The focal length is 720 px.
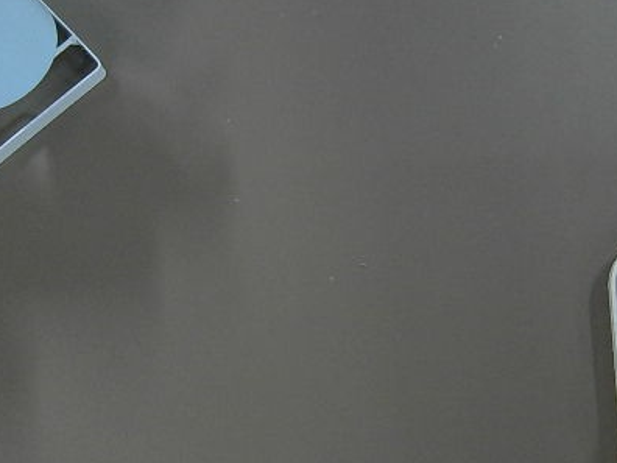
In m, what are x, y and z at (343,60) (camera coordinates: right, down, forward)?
(0.023, -0.114, 0.482)

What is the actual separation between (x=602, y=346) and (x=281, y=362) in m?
0.205

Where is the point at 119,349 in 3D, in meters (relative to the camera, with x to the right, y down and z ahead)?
(-0.113, 0.071, 0.444)

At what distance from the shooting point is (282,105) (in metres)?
0.475

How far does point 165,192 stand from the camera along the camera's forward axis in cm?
46.3

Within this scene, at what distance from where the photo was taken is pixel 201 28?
483 millimetres

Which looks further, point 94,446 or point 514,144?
point 514,144

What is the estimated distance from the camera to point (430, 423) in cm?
44.2

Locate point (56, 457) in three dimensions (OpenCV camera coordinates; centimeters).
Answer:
(-14.5, 13.1, 43.2)

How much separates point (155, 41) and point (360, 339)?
0.233 meters

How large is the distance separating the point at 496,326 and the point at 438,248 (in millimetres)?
62

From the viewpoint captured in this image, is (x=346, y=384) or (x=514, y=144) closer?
(x=346, y=384)

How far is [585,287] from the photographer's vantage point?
460mm

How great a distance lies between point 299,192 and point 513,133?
0.489ft

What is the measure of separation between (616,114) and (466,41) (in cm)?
11.4

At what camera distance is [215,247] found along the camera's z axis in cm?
45.7

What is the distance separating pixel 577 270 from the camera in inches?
18.20

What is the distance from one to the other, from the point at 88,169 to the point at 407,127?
20.5 centimetres

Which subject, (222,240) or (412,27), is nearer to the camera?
(222,240)

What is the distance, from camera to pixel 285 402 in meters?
0.441

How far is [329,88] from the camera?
478mm
